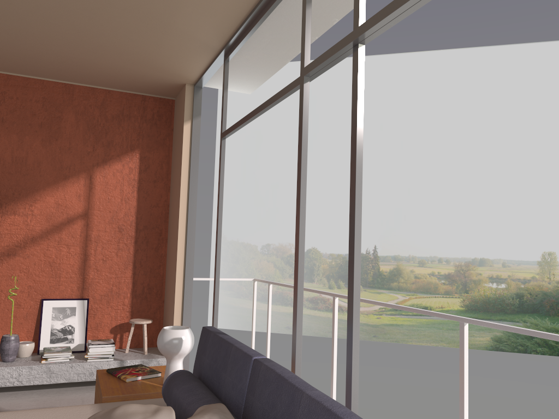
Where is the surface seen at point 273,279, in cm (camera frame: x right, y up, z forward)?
(-26, -320, 2227)

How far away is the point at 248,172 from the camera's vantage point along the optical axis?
75.8 ft

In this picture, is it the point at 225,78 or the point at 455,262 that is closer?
the point at 225,78

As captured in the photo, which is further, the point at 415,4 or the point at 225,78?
the point at 225,78

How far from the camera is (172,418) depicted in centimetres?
175

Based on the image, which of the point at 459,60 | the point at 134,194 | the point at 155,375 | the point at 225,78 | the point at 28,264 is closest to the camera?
the point at 155,375

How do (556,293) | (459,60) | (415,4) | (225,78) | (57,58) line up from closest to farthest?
(415,4), (225,78), (57,58), (556,293), (459,60)

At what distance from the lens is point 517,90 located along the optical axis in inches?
791

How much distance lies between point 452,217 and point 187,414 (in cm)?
1985

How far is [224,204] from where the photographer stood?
2329 centimetres

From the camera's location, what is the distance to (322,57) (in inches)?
98.5

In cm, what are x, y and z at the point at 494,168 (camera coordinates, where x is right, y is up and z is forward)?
(893, 171, 2007)

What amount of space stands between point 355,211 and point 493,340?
1989 centimetres

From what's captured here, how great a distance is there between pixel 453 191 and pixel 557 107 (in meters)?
5.22

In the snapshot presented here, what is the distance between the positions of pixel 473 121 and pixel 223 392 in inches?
812

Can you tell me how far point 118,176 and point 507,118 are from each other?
18.8m

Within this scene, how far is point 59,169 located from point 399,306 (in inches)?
155

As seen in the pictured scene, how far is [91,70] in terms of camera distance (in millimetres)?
4908

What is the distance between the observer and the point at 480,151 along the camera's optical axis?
20281 millimetres

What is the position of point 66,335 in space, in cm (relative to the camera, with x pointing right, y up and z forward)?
(-222, -131, 503)

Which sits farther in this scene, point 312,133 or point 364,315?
point 312,133

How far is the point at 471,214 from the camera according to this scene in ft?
66.1

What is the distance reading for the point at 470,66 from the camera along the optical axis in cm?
2071
